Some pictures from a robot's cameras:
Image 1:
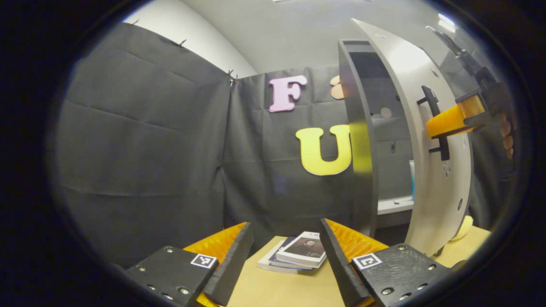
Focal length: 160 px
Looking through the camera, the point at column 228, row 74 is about 1.26 m away.
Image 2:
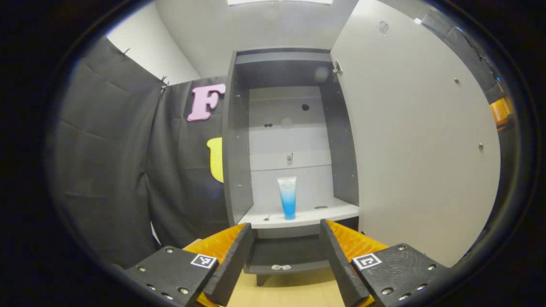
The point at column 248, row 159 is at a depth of 0.69 m.
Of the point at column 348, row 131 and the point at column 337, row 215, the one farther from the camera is the point at column 348, row 131.
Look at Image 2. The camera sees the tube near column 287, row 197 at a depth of 0.43 m.
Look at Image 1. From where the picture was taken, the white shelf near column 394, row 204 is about 0.33 m away.
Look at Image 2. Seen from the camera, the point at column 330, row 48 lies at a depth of 0.48 m.
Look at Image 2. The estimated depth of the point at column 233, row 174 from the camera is 0.45 m.
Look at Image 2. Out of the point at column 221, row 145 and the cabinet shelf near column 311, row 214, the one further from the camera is the point at column 221, row 145.
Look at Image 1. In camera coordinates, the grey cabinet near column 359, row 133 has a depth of 0.47 m.
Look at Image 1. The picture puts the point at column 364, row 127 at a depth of 0.39 m.
